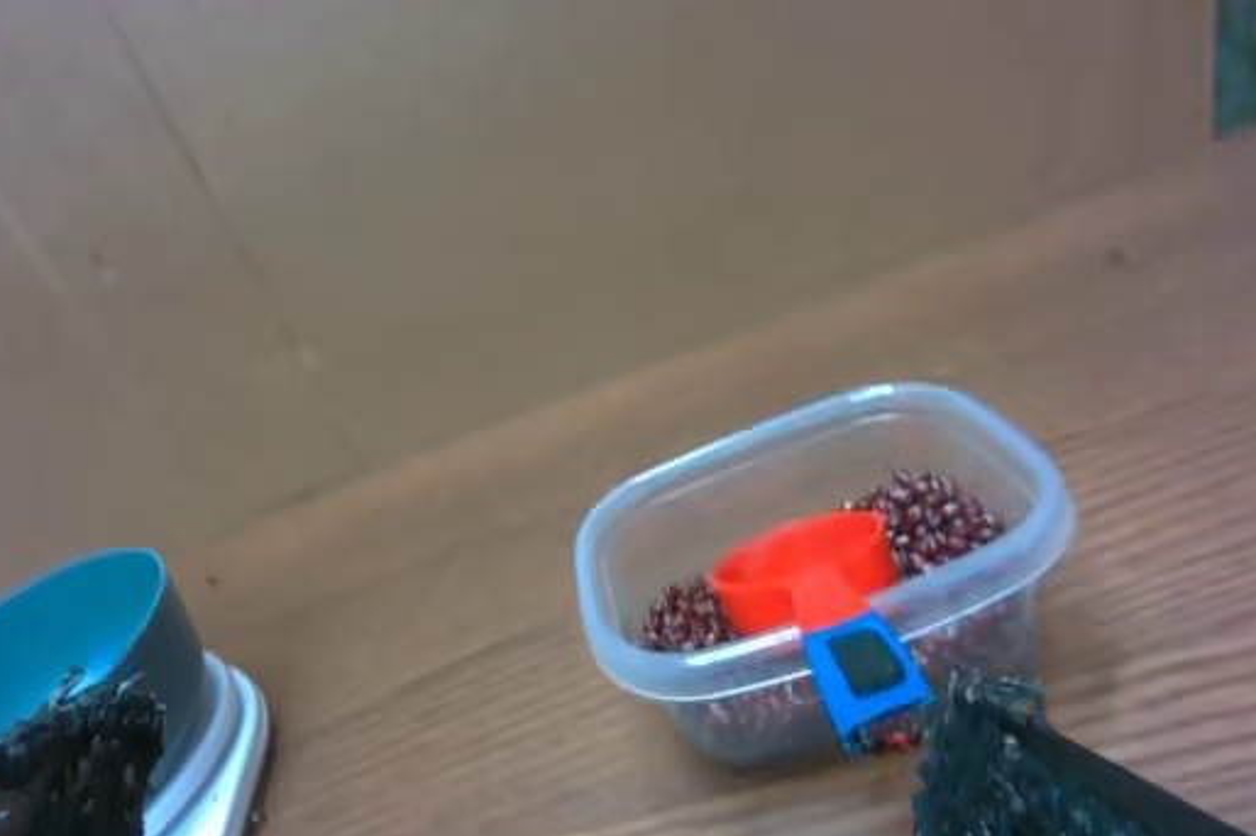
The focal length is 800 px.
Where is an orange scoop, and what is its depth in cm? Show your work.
Pixel: (797, 578)
Opposite edges: (721, 597), (889, 555)
Size in pixels = √((889 - 721)² + (597 - 555)²) = 173 px
Physical size ≈ 5.7 cm
Depth = focal length · physical size / size in pixels = 800 · 5.7 / 173 = 26.4 cm
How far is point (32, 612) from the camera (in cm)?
41.1
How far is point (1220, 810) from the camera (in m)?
0.214
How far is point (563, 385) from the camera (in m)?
0.610
